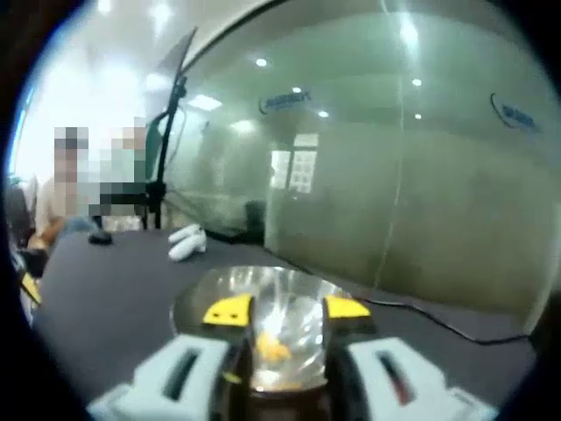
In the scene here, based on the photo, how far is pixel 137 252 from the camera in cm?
36.7

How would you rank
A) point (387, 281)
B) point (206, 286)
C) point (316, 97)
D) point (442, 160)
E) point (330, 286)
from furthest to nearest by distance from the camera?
1. point (316, 97)
2. point (387, 281)
3. point (442, 160)
4. point (330, 286)
5. point (206, 286)

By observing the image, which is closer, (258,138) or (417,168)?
(417,168)

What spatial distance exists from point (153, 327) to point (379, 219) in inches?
19.52

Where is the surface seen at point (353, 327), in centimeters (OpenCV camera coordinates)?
(3.0, 5.2, 6.8)

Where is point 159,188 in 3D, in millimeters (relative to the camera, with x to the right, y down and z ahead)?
(-609, -115, 717)

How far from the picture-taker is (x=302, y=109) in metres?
0.52

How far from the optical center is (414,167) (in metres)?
0.34

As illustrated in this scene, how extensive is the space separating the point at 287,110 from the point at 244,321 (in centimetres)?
62.8

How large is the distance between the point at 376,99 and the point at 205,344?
54.6cm

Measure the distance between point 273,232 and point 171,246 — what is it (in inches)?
13.76

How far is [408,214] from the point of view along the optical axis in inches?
14.14

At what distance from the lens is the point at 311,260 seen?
1.774 feet

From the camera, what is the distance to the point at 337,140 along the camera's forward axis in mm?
465

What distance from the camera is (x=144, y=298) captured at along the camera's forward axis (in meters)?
0.22

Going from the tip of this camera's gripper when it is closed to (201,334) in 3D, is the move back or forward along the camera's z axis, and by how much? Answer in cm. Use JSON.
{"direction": "back", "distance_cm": 7.2}

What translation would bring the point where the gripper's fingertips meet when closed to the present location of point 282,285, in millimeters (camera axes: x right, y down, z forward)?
(-19, 45, 112)

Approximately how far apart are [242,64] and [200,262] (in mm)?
934

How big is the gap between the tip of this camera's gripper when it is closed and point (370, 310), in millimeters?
268

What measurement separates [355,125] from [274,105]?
1.060 ft

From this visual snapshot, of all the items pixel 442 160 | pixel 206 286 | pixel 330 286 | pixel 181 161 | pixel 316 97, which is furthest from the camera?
pixel 181 161

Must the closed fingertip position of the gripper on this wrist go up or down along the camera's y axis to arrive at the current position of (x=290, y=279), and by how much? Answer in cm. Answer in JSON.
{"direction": "down", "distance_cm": 3.9}

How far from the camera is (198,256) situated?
452 millimetres

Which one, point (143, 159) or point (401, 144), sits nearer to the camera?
point (401, 144)

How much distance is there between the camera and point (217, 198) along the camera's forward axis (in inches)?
32.78

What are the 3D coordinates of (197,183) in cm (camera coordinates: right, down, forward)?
(-52.0, -16.5, 96.2)

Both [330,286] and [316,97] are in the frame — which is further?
[316,97]
